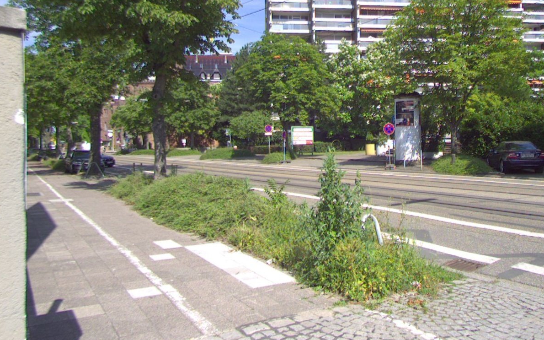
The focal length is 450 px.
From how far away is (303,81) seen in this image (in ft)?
119

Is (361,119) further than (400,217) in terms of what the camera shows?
Yes

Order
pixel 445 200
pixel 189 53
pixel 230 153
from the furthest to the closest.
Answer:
1. pixel 230 153
2. pixel 189 53
3. pixel 445 200

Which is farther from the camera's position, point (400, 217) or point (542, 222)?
point (400, 217)

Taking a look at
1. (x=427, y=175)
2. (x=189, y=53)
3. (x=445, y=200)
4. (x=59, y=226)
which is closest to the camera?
(x=59, y=226)

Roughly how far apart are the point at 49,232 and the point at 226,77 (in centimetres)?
5791

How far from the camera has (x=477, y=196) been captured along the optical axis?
37.9ft

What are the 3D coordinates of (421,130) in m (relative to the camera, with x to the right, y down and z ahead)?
(10.57, -2.67, 31.16)

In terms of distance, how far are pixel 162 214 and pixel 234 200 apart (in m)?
1.76

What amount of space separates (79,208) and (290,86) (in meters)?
26.2

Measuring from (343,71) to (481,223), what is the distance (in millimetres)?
41136

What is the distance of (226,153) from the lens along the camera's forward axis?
160 feet

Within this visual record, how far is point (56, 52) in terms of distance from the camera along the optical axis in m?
26.2

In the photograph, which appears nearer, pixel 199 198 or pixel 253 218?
pixel 253 218

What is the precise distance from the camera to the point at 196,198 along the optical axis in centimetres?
931

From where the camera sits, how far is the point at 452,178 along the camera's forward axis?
16938 millimetres

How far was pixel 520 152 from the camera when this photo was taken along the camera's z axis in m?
18.6

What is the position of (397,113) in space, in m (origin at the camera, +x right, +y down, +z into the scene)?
(7.53, -3.21, 26.42)

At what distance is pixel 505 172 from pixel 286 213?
1438cm

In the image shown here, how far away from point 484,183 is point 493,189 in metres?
1.39

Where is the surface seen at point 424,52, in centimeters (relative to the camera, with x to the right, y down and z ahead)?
(864, -634, 2470)

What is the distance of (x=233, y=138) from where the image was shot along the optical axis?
2565 inches

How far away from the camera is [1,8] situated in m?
1.85
